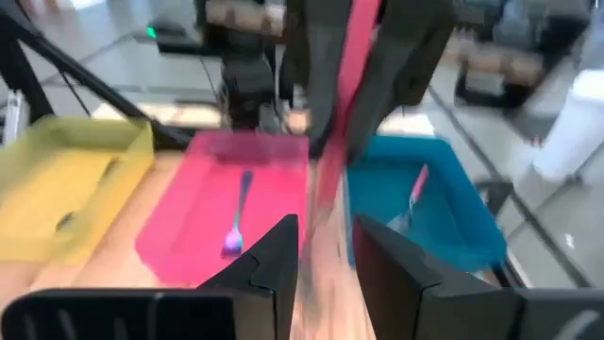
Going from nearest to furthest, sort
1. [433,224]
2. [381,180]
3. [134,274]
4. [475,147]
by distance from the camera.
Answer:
[134,274], [433,224], [381,180], [475,147]

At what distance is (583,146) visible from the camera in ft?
5.724

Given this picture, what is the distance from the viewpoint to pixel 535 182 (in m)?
1.900

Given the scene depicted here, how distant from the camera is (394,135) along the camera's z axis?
540 millimetres

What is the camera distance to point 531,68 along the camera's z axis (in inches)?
5.93

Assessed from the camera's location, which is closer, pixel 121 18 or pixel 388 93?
pixel 388 93

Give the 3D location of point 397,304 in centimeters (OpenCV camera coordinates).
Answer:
(2.2, 3.0, 6.9)

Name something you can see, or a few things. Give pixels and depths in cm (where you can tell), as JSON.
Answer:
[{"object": "blurred fork", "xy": [326, 216]}, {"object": "blue bin", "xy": [443, 203], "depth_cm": 49.3}]

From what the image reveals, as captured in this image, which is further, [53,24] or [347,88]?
[53,24]

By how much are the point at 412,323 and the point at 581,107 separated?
227.0cm

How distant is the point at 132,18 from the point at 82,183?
4.464 m

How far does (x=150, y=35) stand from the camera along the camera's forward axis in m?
0.941

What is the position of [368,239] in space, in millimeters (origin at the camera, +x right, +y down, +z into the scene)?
(19, 19, 86)

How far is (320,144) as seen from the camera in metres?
0.114

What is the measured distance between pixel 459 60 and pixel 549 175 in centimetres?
232.8

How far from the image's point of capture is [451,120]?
8.163 feet

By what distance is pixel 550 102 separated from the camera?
2.829m

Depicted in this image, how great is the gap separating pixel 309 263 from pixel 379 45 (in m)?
0.323
